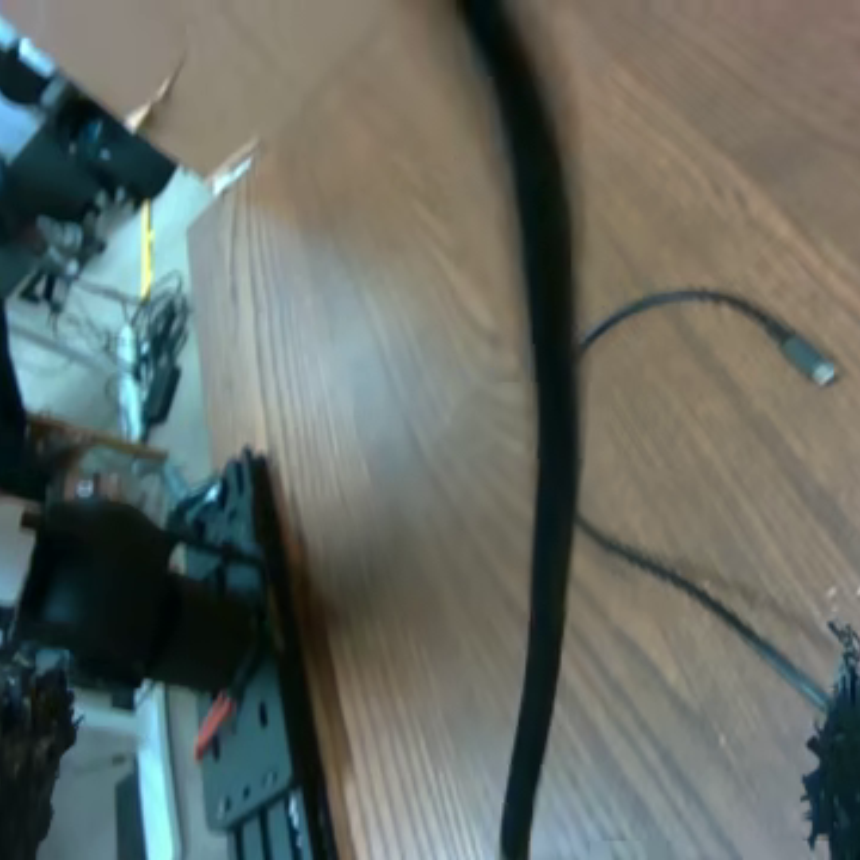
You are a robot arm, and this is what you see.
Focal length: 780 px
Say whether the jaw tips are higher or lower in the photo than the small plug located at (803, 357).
lower
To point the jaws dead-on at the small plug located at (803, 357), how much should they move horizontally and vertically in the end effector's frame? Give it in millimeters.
right 160 and down 47
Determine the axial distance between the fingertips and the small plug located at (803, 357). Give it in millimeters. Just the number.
263
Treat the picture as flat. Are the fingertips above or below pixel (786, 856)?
above
